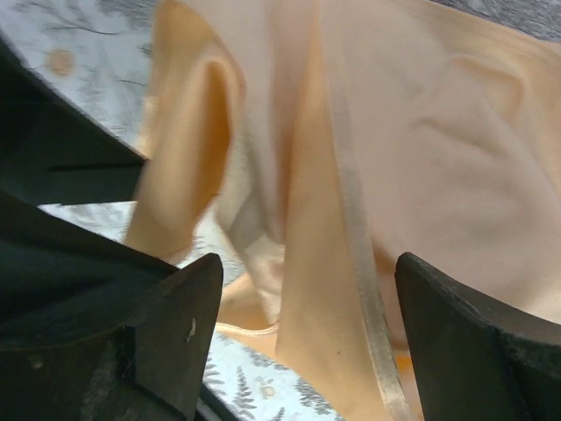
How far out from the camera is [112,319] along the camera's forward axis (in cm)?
8.6

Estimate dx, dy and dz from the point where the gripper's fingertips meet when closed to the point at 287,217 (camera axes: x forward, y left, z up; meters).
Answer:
(0.007, 0.008, 0.017)

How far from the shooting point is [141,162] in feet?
0.63

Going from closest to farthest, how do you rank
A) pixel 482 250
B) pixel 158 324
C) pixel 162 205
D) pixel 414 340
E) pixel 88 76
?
pixel 158 324 < pixel 414 340 < pixel 162 205 < pixel 482 250 < pixel 88 76

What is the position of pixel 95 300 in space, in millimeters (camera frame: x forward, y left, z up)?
(125, 59, -29)

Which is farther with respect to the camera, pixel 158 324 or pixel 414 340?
pixel 414 340

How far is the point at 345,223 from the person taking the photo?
13.8 cm

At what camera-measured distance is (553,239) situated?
7.02 inches

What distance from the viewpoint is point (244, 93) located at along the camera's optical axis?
5.70 inches

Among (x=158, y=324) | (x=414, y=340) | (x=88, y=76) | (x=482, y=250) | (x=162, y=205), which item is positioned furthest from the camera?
(x=88, y=76)

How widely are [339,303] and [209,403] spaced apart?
0.681ft

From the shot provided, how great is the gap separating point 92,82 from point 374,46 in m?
0.19

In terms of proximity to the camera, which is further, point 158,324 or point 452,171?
point 452,171

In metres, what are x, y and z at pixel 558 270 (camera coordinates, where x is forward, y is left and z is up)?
(0.177, -0.139, -0.030)

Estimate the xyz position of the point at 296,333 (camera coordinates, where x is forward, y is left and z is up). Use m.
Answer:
(0.154, -0.007, -0.050)

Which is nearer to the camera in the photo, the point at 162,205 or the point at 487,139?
the point at 162,205

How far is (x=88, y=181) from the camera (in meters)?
0.19

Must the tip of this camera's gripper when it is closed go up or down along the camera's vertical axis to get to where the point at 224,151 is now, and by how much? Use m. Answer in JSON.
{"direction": "up", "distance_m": 0.044}

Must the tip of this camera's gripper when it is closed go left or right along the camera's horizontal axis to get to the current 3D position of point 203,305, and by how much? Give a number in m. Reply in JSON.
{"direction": "left", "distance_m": 0.036}

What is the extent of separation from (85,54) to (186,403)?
0.790 ft

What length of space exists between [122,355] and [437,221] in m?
0.15

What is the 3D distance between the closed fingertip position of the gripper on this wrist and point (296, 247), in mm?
7

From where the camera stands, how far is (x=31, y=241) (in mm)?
106

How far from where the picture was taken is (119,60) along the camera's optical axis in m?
0.25

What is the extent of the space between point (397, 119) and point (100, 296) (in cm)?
14.5

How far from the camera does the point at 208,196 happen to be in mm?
161
